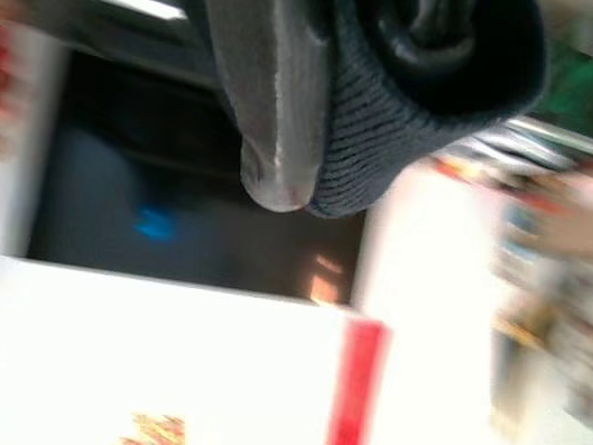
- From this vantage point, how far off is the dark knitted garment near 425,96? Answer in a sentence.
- The estimated depth of the dark knitted garment near 425,96 from the camera is 0.086 metres.
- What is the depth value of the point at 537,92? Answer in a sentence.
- From the viewpoint of this photo, the point at 537,92 is 0.091 metres away.
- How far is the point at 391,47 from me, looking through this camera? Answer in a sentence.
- The distance from the camera to the point at 391,47 is 0.076 metres.
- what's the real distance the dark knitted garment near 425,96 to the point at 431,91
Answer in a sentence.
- The vector from the dark knitted garment near 425,96 to the point at 431,91 has a length of 0.003 metres.
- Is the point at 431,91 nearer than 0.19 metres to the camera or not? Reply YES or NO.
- YES
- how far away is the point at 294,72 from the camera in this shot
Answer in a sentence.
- The distance from the camera to the point at 294,72 is 0.081 metres.
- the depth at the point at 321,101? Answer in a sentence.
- The distance between the lens and the point at 321,101 is 0.086 metres.
